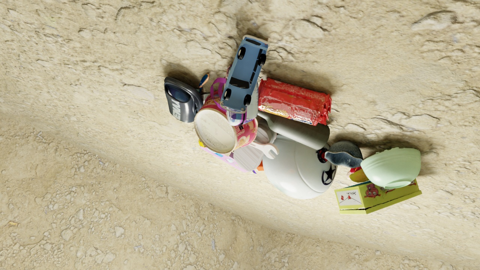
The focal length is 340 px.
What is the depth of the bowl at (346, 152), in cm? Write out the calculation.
Edge pixels: (324, 155), (362, 155)
True span across the line of sight ≈ 10.7 cm
Span in pixels = 362 - 324 = 38 px
Depth = focal length × true span / span in pixels = 340 × 10.7 / 38 = 95.7 cm
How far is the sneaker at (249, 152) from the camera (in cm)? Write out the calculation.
Edge pixels: (270, 129), (239, 166)
True span across the line of sight ≈ 14.6 cm
Span in pixels = √((270 - 239)² + (166 - 129)²) = 48 px
Depth = focal length × true span / span in pixels = 340 × 14.6 / 48 = 103.4 cm
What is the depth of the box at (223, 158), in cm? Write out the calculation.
Edge pixels: (202, 146), (247, 171)
True span across the line of sight ≈ 20.2 cm
Span in pixels = √((247 - 202)² + (171 - 146)²) = 51 px
Depth = focal length × true span / span in pixels = 340 × 20.2 / 51 = 134.7 cm
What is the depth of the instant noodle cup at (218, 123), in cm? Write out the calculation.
Edge pixels: (196, 114), (251, 143)
True span across the line of sight ≈ 16.7 cm
Span in pixels = √((251 - 196)² + (143 - 114)²) = 62 px
Depth = focal length × true span / span in pixels = 340 × 16.7 / 62 = 91.6 cm
